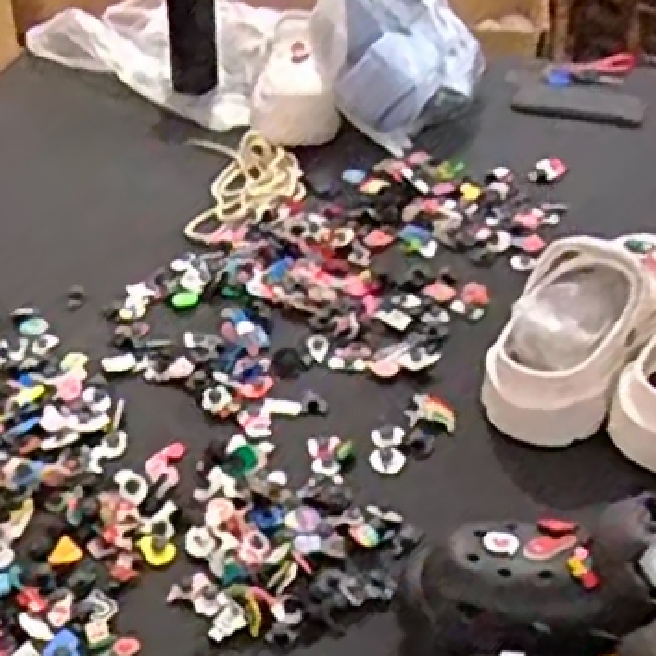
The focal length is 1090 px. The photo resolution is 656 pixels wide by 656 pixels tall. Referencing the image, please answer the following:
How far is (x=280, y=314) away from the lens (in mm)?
1008

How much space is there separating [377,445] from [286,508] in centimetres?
10.2

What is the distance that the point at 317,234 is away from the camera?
1108 millimetres

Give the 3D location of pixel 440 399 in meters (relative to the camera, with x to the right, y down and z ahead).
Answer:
(0.091, 0.058, 0.898)

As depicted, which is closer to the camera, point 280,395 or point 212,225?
point 280,395

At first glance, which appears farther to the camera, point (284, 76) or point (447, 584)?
point (284, 76)

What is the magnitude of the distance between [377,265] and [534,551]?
45.0cm

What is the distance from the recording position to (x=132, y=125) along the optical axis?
4.361ft

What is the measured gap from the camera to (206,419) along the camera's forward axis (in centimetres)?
88.6

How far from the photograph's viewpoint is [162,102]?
1.380 m

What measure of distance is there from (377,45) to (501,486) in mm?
556

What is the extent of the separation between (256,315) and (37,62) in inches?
26.44

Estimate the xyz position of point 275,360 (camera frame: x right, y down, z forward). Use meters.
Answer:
(-0.046, 0.028, 0.950)

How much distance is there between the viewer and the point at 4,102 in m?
1.472

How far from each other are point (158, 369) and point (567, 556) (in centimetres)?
41.1

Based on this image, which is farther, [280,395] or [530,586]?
[280,395]

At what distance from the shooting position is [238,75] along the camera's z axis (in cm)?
141.2

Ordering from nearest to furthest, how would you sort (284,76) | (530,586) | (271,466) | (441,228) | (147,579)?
(530,586)
(147,579)
(271,466)
(441,228)
(284,76)

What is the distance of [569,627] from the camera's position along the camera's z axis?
25.21 inches

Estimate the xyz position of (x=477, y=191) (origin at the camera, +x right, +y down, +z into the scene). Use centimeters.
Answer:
(16.0, -14.7, 118.5)

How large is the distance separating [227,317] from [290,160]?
0.301 m

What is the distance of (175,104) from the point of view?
54.25 inches

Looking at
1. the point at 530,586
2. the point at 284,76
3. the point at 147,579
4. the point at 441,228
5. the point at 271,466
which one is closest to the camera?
the point at 530,586
